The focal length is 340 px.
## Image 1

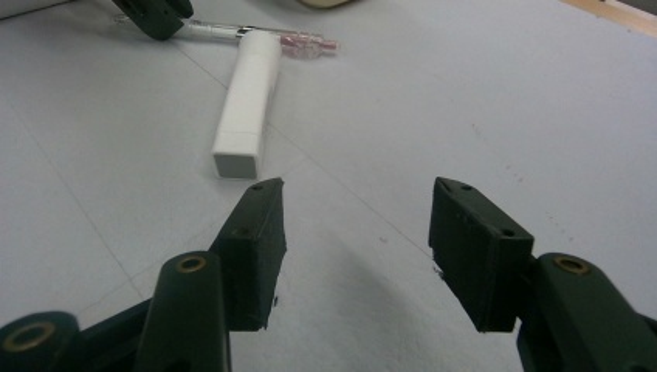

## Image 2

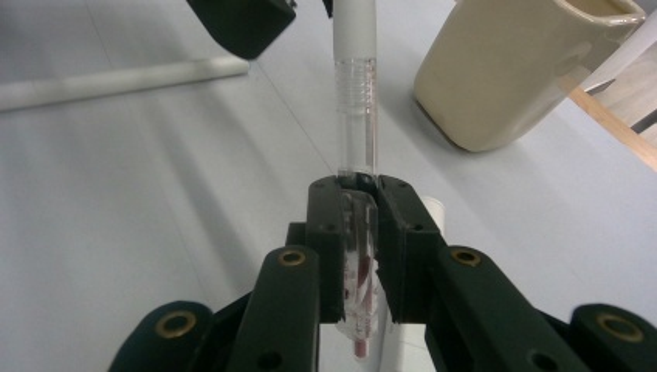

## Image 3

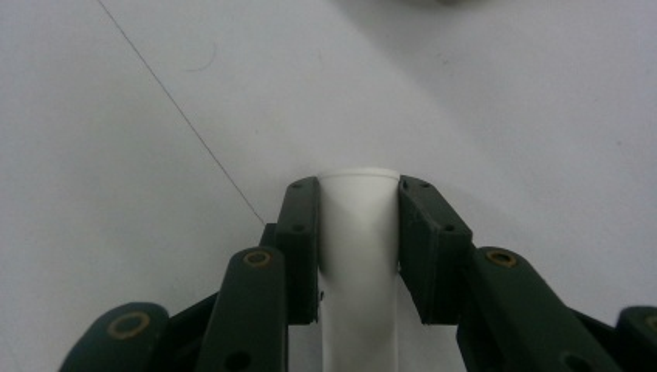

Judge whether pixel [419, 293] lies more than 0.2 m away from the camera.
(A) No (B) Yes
A
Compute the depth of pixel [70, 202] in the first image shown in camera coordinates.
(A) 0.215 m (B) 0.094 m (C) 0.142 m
C
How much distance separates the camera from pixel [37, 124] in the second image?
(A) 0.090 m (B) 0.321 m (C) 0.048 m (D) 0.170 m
D
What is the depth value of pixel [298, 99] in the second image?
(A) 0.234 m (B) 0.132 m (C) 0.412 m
A
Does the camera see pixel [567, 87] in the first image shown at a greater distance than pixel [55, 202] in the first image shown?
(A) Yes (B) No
A
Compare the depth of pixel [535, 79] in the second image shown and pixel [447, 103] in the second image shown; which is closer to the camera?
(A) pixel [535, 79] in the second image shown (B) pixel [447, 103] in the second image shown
A
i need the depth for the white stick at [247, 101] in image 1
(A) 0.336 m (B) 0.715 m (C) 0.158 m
C
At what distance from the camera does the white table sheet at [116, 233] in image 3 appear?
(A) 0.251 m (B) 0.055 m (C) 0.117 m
C
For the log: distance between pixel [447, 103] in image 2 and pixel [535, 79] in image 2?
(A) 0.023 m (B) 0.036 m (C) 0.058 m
C
